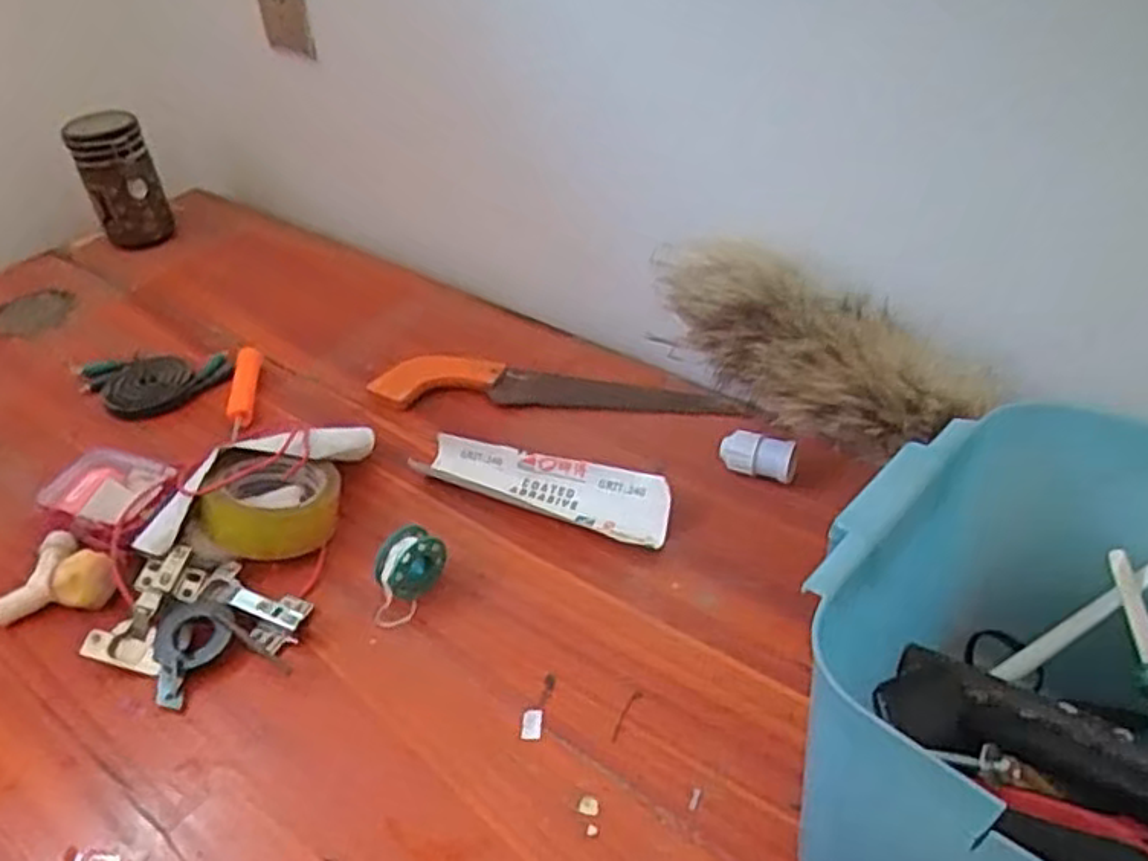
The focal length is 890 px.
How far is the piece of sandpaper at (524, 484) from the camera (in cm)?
79.0
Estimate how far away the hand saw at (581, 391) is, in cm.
91.2
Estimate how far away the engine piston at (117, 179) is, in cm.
120.6
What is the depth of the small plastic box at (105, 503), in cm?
79.0
